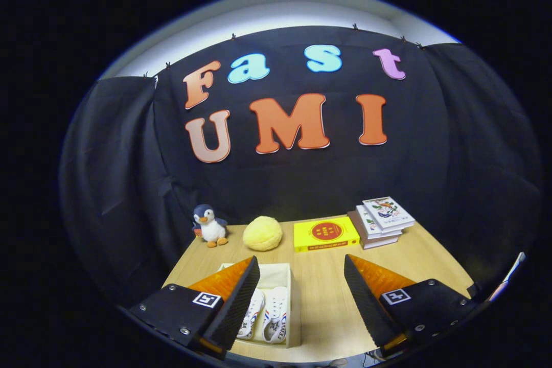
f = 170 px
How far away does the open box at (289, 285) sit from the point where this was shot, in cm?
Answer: 30.1 cm
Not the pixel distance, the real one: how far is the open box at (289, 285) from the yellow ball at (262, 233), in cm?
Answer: 32.8 cm
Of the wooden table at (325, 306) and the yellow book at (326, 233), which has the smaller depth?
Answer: the wooden table
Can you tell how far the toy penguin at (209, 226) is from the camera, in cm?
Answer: 64.8 cm
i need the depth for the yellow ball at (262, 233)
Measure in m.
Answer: 0.604 m
